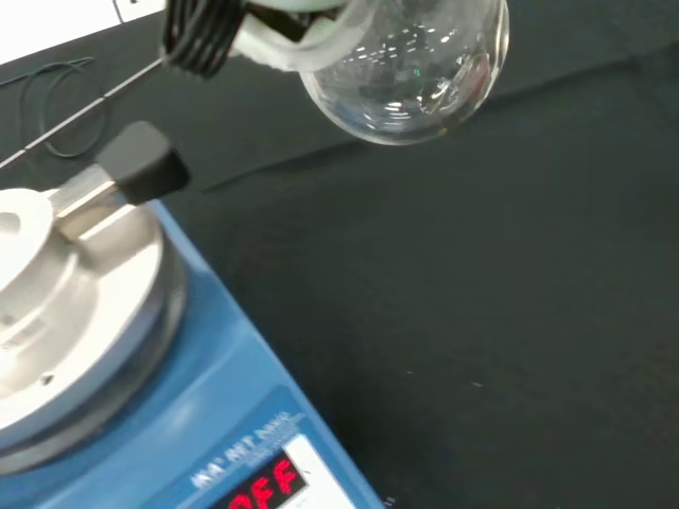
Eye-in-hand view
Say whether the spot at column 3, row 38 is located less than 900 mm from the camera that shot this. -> yes
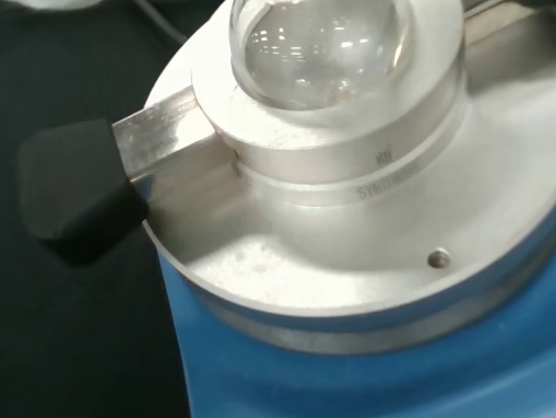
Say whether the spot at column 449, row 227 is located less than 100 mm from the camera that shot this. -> no
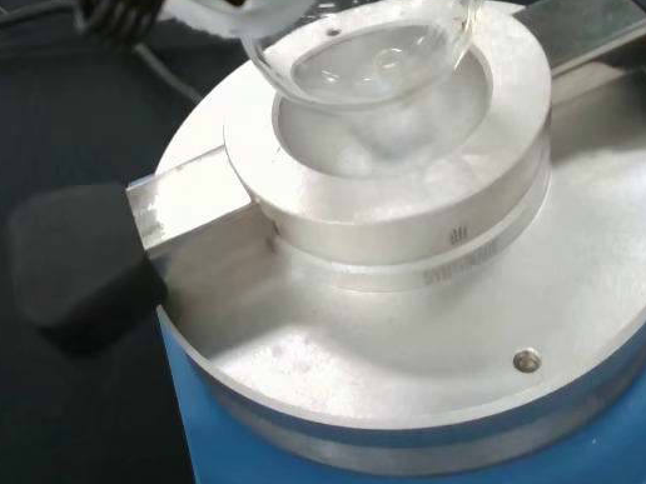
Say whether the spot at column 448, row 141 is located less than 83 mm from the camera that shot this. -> no
